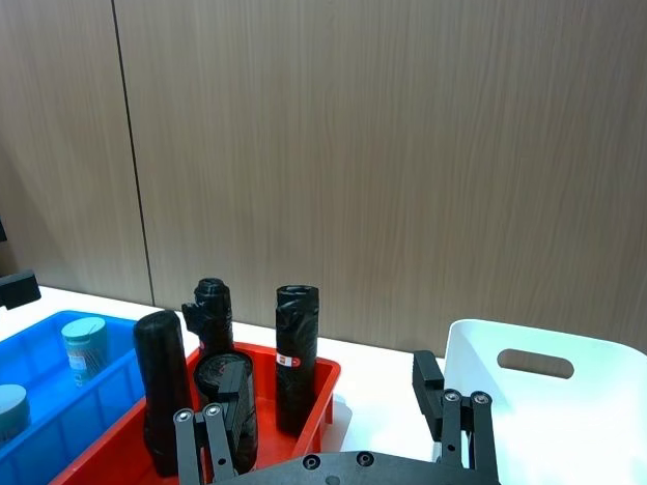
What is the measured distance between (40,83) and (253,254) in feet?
1.49

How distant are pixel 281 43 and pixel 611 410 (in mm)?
584

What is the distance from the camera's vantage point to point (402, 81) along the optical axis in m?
0.50

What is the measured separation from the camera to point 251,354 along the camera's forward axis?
49.3 centimetres

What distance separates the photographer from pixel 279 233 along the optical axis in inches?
24.61

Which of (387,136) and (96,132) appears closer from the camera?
(387,136)

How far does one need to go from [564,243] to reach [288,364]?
14.38 inches

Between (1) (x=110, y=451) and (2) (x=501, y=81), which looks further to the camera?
(2) (x=501, y=81)

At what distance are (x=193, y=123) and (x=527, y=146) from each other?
0.46 meters

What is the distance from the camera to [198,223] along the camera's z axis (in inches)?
26.10

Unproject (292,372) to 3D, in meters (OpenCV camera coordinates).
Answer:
(-0.033, 0.138, 0.434)

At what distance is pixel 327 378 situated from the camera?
0.46 m

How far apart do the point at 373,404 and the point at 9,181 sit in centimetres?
76.2

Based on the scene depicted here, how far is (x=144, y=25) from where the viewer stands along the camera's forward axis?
23.03 inches

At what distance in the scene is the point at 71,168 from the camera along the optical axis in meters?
0.70

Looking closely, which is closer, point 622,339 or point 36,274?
point 622,339

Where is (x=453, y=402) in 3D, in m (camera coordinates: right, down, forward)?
(0.045, 0.055, 0.140)

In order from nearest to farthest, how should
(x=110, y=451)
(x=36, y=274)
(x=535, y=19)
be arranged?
(x=110, y=451)
(x=535, y=19)
(x=36, y=274)

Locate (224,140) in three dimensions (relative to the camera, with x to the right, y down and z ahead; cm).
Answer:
(-14.7, -15.2, 60.5)

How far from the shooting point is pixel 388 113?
52.1cm

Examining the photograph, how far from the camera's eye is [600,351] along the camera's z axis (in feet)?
1.44

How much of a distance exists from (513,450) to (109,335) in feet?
1.68

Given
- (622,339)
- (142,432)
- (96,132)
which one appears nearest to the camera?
(142,432)
